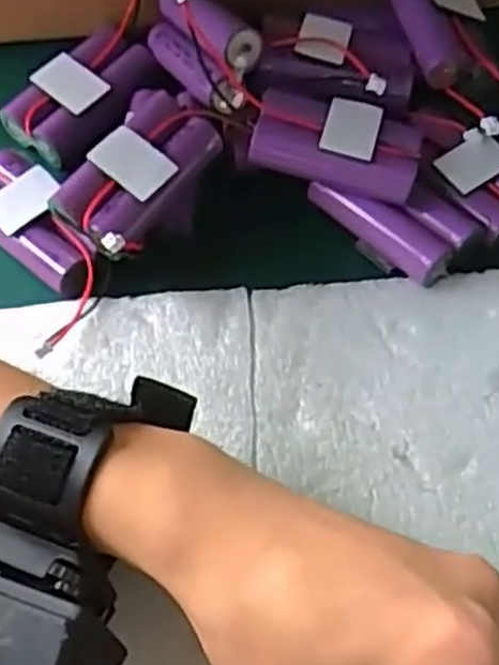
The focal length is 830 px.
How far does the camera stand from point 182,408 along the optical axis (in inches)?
10.43

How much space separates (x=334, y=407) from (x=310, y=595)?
116 mm

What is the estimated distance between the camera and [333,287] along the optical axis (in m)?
0.340

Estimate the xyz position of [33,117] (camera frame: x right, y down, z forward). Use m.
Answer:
(-0.092, -0.091, 0.373)

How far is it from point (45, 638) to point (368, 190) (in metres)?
0.209

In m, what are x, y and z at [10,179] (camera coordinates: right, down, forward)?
(-0.099, -0.062, 0.356)

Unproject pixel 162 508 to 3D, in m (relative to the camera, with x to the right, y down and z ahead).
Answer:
(-0.024, 0.048, 0.224)

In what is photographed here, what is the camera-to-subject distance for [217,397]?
1.030 ft

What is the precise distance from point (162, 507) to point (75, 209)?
0.150 m

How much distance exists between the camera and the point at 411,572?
0.683ft

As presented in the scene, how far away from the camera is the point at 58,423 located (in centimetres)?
23.9

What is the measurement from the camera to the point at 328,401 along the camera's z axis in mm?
314

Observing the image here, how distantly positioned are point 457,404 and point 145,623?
139 mm

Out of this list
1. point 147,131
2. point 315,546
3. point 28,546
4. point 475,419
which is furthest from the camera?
point 147,131

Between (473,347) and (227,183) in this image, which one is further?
(227,183)

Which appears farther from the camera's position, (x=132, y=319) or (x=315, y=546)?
(x=132, y=319)

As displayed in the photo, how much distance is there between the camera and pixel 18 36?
40.8cm

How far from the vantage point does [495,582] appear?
0.713ft

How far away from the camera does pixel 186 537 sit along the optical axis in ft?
0.718

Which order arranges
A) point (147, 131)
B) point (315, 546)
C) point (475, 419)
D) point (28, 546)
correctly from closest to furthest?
point (315, 546) < point (28, 546) < point (475, 419) < point (147, 131)

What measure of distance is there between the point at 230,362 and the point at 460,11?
0.595ft

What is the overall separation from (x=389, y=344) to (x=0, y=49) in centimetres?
23.6

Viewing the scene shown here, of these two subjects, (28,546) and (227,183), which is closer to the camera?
(28,546)
